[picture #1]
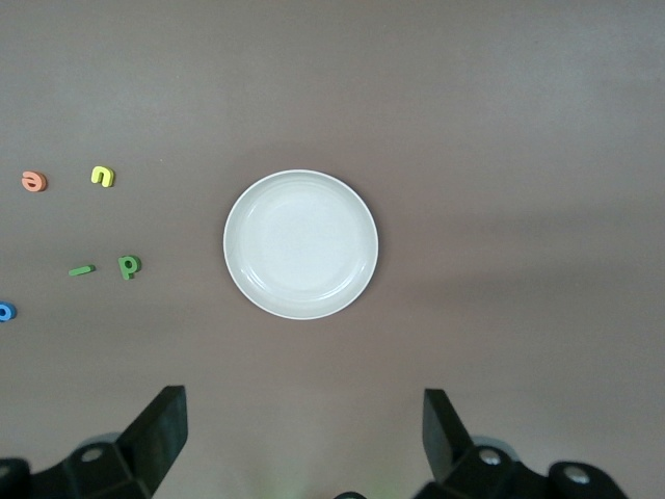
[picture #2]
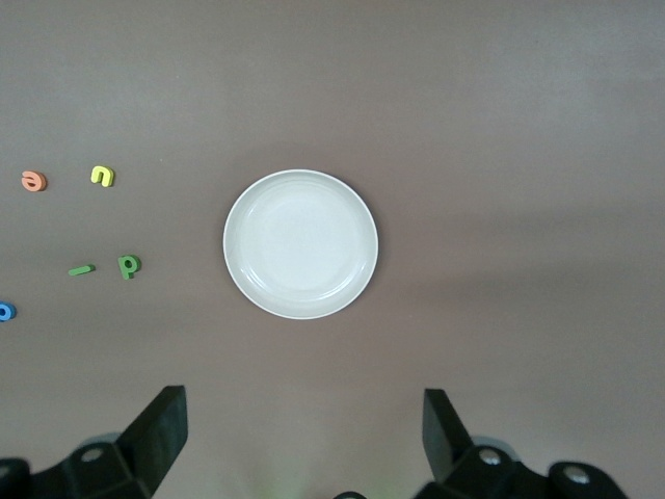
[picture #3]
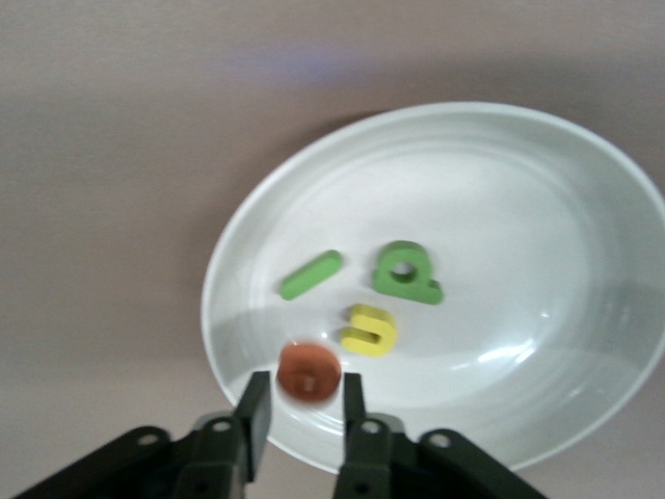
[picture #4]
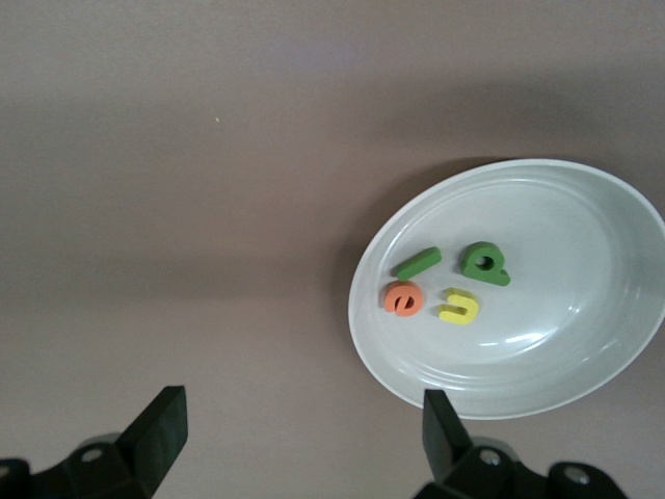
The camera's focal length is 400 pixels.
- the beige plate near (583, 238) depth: 0.249 metres.
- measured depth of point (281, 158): 0.241 metres.
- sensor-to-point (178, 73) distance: 0.222 metres.
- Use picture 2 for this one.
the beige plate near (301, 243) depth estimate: 0.533 metres.
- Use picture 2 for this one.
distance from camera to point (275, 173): 0.490 metres.
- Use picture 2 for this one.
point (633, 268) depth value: 0.537 metres.
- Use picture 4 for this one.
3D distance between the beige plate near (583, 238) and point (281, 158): 0.194 metres.
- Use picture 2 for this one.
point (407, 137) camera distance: 0.499 metres.
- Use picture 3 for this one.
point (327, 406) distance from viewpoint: 0.216 metres.
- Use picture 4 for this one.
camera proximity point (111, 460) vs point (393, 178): Point (111, 460).
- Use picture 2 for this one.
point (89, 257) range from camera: 0.547 metres.
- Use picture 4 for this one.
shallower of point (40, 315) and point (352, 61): Point (352, 61).
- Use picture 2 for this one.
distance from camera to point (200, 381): 0.594 metres.
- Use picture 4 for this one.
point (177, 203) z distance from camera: 0.259 metres.
